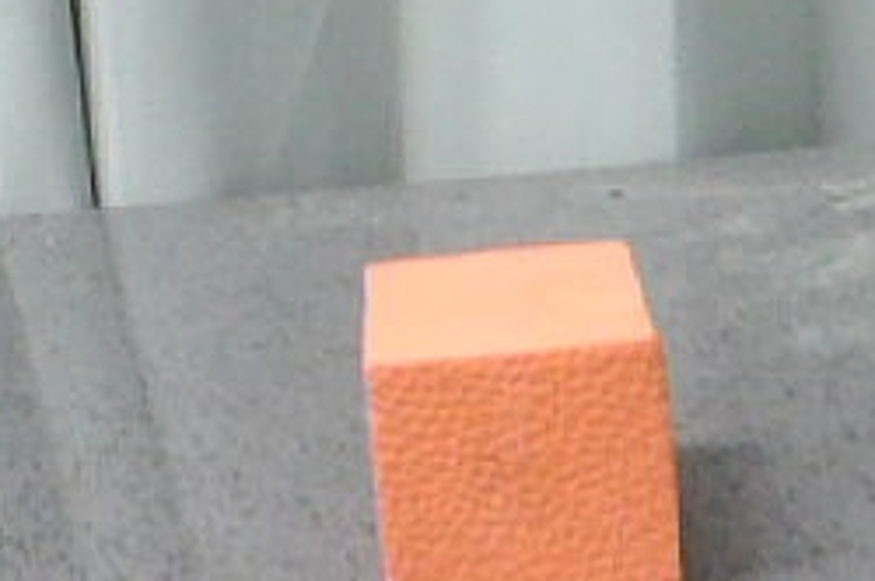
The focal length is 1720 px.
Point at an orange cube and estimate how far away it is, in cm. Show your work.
Location: (519, 397)
Opposite edges: (371, 448), (671, 422)
Apparent size = sqrt((671 - 371)**2 + (448 - 422)**2) = 301 px
Actual size ~ 5.9 cm
Depth = focal length * actual size / apparent size = 1720 * 5.9 / 301 = 33.7 cm
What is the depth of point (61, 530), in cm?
41.3
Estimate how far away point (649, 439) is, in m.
0.34
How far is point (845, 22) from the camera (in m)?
0.68
